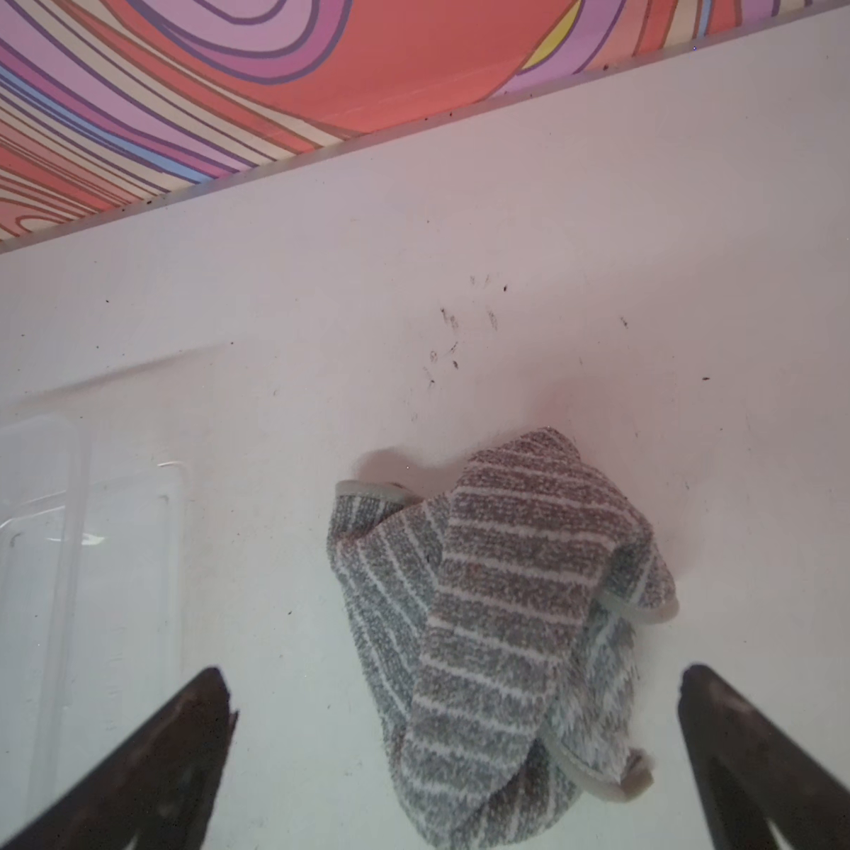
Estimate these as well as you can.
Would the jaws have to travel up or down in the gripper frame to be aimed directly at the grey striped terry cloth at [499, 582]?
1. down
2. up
1

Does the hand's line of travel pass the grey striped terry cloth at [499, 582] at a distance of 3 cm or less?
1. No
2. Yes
1

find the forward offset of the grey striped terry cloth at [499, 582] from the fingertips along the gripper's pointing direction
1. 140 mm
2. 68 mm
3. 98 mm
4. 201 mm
2

